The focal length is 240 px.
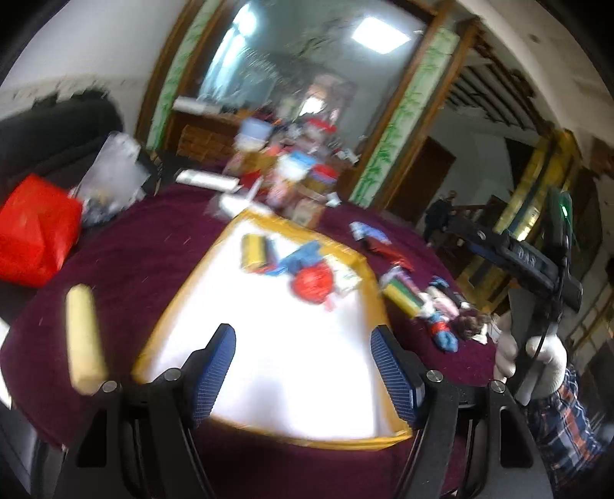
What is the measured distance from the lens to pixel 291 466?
135 mm

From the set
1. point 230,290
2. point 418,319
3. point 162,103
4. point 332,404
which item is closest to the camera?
point 332,404

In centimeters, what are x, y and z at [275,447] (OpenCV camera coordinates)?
(-2.2, 14.4, 14.5)

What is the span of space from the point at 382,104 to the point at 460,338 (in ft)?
4.65

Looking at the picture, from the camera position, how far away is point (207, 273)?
259 mm

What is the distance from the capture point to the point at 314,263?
1.053ft

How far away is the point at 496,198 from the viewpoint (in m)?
3.76

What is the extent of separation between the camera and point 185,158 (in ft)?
3.81

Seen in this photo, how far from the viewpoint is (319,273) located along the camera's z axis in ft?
1.02

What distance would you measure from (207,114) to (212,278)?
4.189 feet

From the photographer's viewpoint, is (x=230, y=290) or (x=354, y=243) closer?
(x=230, y=290)

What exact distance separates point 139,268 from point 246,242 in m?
0.15

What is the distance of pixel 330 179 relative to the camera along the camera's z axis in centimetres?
44.8

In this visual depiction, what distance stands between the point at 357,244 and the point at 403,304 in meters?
0.22

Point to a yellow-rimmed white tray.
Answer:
[184, 296]

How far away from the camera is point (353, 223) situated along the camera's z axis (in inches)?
26.04

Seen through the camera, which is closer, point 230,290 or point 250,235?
point 230,290

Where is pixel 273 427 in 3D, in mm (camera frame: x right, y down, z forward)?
(-24, 133, 159)

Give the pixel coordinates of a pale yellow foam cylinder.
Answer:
[85, 338]
